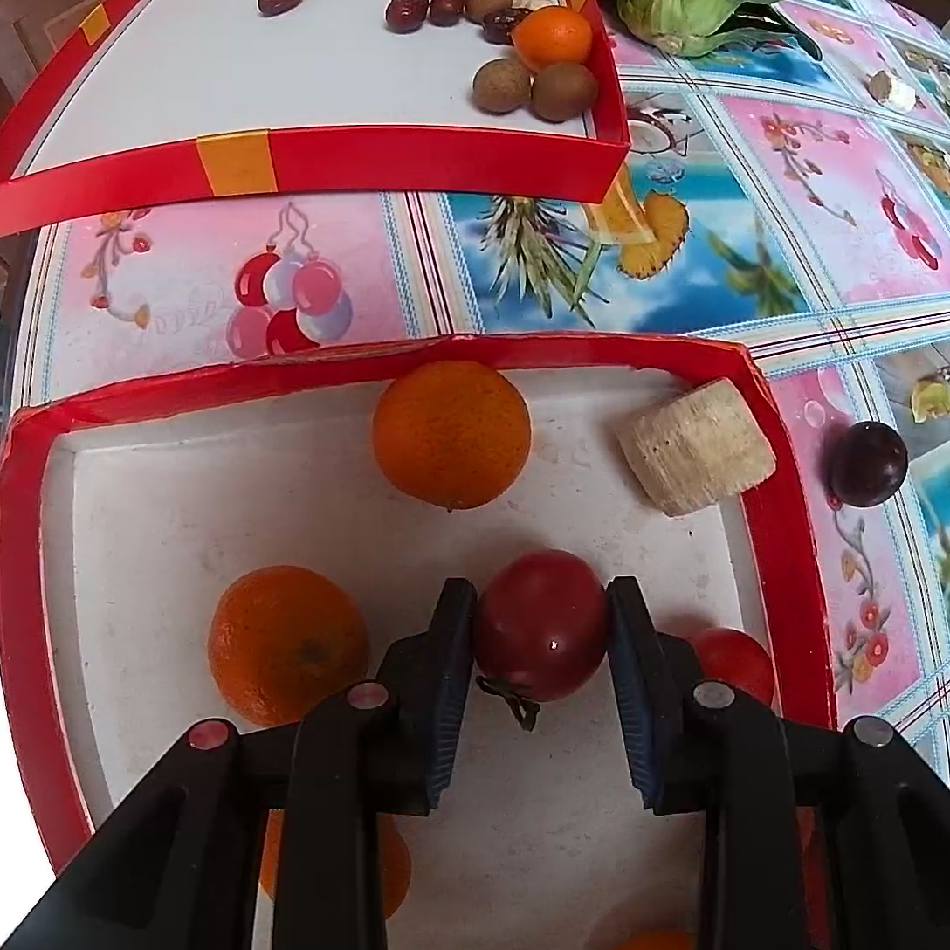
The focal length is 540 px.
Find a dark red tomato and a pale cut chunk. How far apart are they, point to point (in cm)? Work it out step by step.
Dark red tomato: at (542, 624), depth ≈ 10.3 cm
Pale cut chunk: at (698, 450), depth ≈ 12.0 cm
Offset across the image ≈ 5.0 cm
Depth offset = 12.0 - 10.3 = 1.7 cm
Total distance = √(offset across the image² + depth offset²) = √(5.0² + 1.7²) = 5.3 cm
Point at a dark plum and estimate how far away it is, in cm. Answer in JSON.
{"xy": [868, 463], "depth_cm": 14.8}
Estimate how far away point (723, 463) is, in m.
0.12
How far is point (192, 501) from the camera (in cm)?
12.0
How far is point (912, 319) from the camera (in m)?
0.20
